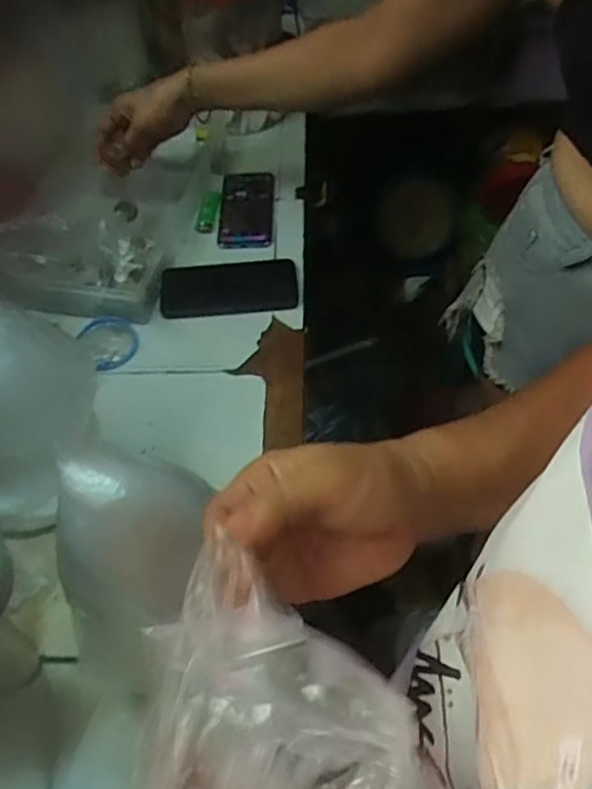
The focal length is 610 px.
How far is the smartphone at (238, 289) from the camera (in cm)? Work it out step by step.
Edges: (160, 296), (298, 284)
Real size parallel to the image plane ≈ 17.3 cm
Size in pixels = √((298 - 160)² + (296 - 284)²) = 139 px
Depth = focal length × real size / size in pixels = 610 × 17.3 / 139 = 75.9 cm
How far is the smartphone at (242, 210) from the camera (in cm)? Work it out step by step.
Edges: (246, 173), (246, 248)
Real size parallel to the image plane ≈ 10.4 cm
Size in pixels = 248 - 173 = 75 px
Depth = focal length × real size / size in pixels = 610 × 10.4 / 75 = 84.6 cm
